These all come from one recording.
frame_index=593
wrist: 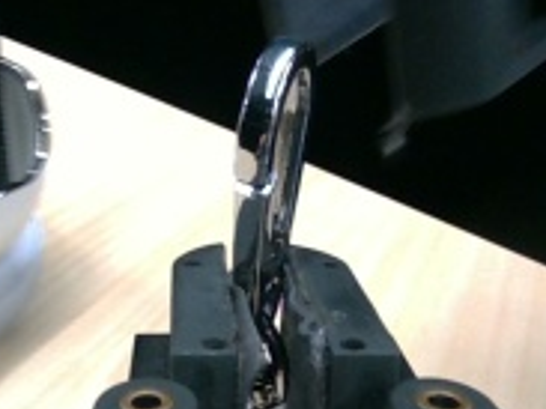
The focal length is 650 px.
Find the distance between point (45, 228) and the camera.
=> Roughly 329 mm from the viewpoint.
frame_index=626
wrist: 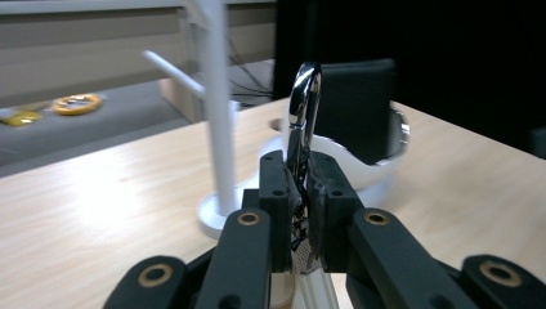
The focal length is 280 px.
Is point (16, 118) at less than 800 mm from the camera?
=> no
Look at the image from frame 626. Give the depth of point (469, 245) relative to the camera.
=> Depth: 277 mm.
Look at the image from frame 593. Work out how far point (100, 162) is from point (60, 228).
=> 84 mm or so.
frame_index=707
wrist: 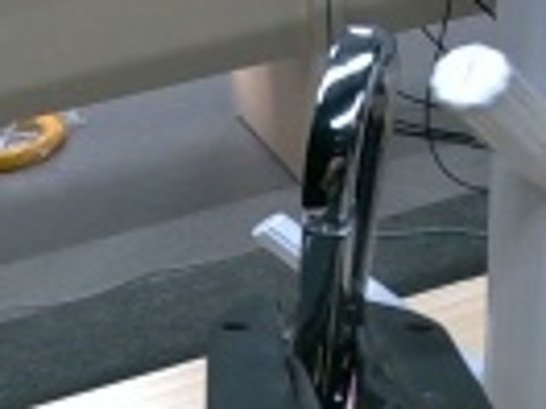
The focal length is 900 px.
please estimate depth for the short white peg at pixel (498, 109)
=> Depth: 88 mm.
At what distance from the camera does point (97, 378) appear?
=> Around 1310 mm.
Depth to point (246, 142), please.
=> Roughly 1931 mm from the viewpoint.
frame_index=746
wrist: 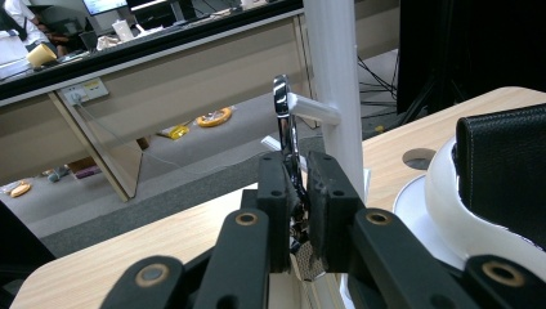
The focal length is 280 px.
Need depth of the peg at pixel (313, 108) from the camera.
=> About 101 mm.
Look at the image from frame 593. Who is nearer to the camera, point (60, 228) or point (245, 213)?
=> The nearer one is point (245, 213).
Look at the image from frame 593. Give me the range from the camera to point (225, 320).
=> It's 84 mm away.
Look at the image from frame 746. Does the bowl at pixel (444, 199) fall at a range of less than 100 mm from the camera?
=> no
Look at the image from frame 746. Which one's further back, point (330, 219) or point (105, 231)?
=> It's point (105, 231).
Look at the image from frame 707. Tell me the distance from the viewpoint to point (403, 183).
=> The depth is 1737 mm.
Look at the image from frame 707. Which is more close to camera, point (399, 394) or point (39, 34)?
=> It looks like point (399, 394) is nearer.
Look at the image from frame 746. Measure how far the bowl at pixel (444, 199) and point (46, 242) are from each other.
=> The distance is about 1667 mm.
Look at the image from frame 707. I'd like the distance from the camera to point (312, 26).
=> Depth: 1394 mm.
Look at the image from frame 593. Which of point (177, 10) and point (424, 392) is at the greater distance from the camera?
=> It would be point (177, 10).
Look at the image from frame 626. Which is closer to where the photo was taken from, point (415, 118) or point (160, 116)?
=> Going with point (415, 118).
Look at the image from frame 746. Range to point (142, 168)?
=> 1670 mm.
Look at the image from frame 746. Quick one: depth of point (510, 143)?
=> 182 mm from the camera.
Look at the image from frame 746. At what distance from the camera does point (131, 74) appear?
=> That's 1096 mm.
